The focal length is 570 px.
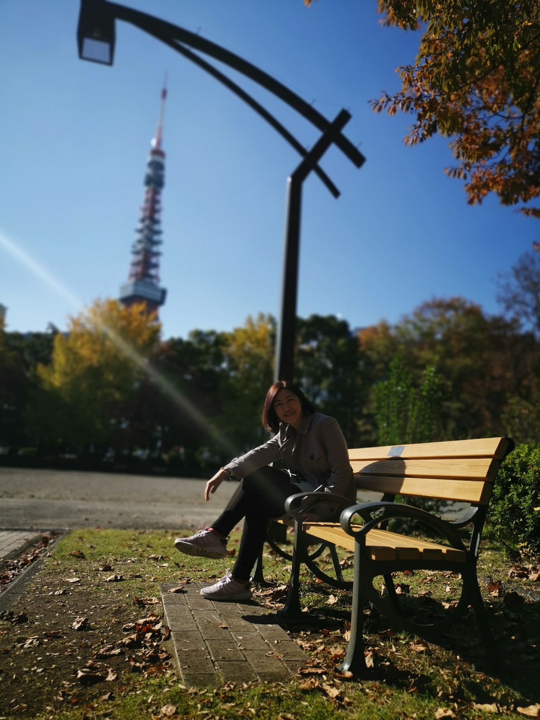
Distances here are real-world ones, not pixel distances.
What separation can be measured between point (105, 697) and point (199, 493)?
1502cm

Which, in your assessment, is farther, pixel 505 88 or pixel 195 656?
pixel 505 88

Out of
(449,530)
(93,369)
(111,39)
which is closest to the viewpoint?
(449,530)

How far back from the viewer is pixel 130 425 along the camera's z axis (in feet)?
119

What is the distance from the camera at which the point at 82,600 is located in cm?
388

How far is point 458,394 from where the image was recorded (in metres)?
33.5

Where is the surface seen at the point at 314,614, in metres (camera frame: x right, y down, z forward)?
(0.28, 1.63, 3.63)

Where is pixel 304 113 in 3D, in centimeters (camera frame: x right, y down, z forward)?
(44, -317, 729)

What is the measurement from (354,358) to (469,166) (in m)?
34.3

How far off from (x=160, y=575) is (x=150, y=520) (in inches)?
181

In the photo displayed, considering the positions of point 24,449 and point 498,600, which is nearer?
point 498,600

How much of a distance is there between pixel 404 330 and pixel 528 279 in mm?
11123

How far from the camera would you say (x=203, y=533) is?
147 inches

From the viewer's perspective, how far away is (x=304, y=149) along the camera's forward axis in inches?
288

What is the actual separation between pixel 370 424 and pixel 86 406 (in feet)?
57.7

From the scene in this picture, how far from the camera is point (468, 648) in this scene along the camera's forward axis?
3156mm

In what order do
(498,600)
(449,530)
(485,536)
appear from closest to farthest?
(449,530)
(498,600)
(485,536)

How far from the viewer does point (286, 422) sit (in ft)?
13.7

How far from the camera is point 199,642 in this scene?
295 centimetres

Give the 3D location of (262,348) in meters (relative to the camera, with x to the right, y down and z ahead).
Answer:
(-0.51, -0.77, 36.94)

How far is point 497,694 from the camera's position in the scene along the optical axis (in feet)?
8.69

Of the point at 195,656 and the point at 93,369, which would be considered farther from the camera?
the point at 93,369

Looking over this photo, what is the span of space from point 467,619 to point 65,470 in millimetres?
24110
